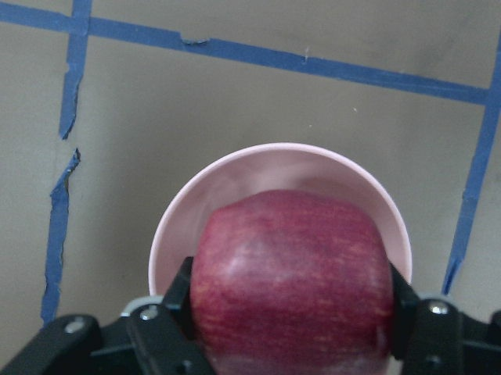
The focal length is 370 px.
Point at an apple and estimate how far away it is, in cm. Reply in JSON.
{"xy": [291, 293], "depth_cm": 10.9}
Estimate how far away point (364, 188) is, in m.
0.17
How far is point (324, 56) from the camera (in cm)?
20.8
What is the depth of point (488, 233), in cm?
23.0
